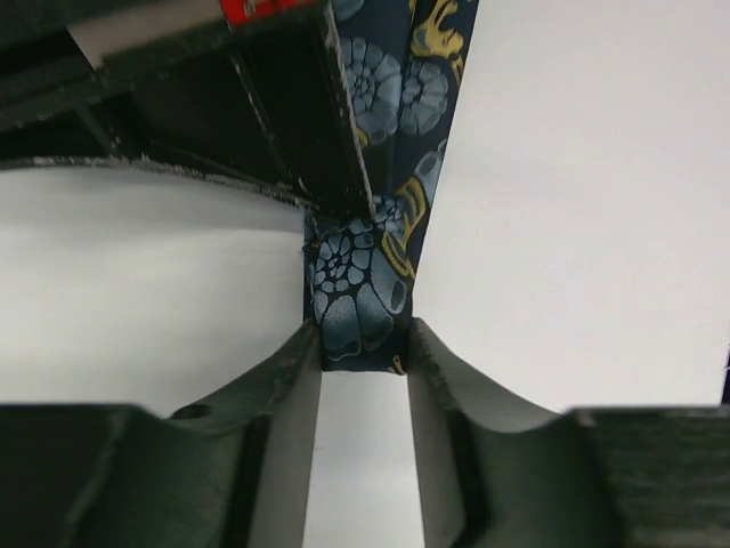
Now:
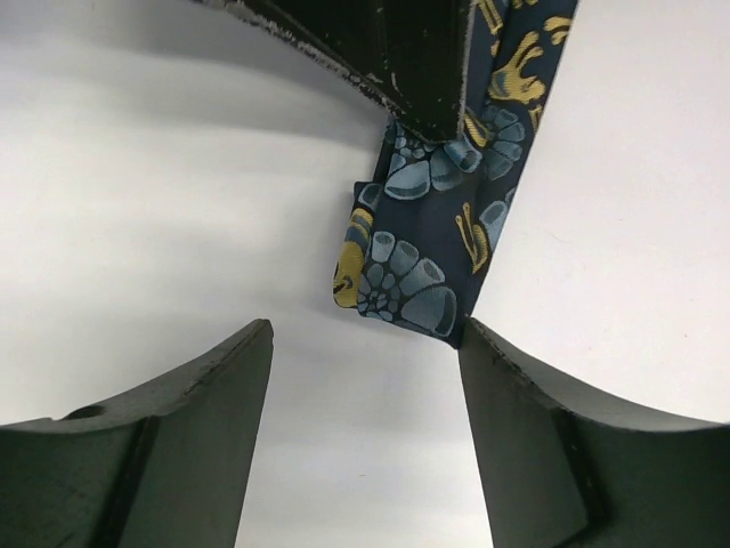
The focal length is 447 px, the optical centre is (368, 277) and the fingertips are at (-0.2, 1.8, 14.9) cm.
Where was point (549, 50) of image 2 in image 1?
[464, 6]
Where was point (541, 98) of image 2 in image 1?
[461, 51]
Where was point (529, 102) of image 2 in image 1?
[450, 56]
